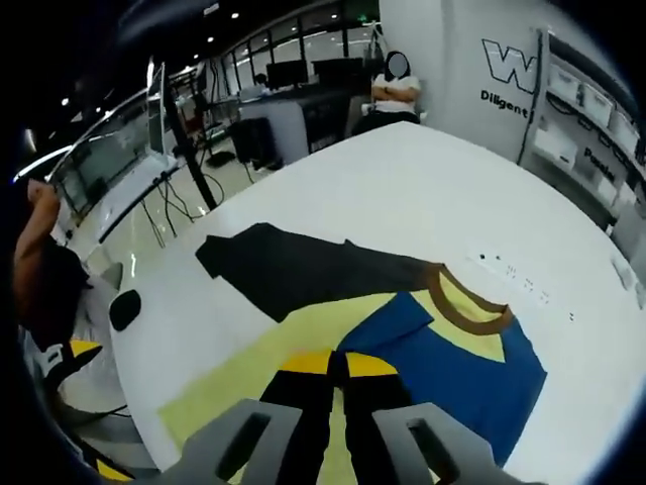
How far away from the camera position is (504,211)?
13.87 inches

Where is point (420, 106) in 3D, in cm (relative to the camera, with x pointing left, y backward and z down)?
(-81.8, -155.6, -139.4)

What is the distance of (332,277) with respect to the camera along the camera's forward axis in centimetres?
27.8

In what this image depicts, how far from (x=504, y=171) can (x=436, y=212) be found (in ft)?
1.37

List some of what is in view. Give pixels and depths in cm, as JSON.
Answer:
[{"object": "garment", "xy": [455, 364], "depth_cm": 17.9}]

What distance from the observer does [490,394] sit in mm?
144

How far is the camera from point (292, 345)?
219 millimetres

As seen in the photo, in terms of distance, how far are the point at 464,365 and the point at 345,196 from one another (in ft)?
1.12

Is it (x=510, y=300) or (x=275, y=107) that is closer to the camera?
(x=510, y=300)

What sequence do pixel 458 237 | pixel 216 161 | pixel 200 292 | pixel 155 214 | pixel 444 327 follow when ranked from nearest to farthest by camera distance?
pixel 444 327
pixel 200 292
pixel 458 237
pixel 155 214
pixel 216 161

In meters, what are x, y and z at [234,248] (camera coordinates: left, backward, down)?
(0.160, -0.314, -0.008)

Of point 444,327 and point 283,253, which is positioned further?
point 283,253

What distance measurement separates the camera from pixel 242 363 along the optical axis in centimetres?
20.6

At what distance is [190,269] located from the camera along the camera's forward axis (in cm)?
30.8

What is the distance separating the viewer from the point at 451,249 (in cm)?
29.7

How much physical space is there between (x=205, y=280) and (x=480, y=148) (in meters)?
0.94

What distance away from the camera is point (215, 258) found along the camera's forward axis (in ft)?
1.02

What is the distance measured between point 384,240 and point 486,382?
9.61 inches
